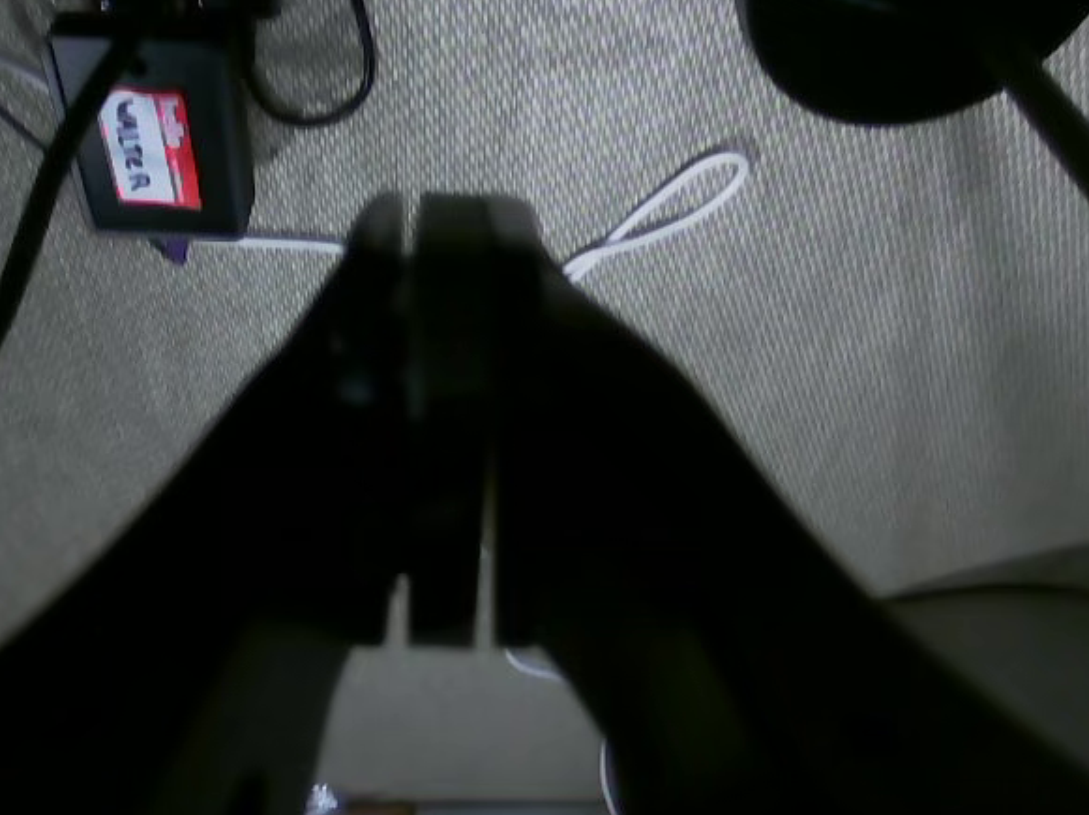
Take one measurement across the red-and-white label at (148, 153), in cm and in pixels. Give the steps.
Real span ≈ 7.0 cm
Edge pixels: (139, 90), (157, 205)
Span in the image = sqrt((157 - 139)^2 + (205 - 90)^2) = 116 px
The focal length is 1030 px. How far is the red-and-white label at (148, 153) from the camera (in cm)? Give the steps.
Depth = focal length * real span / span in the image = 1030 * 7.0 / 116 = 62.2 cm
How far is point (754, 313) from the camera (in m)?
0.785
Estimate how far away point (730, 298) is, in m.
0.772
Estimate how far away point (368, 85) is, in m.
0.644
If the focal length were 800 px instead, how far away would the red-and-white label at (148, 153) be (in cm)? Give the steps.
Depth = focal length * real span / span in the image = 800 * 7.0 / 116 = 48.3 cm
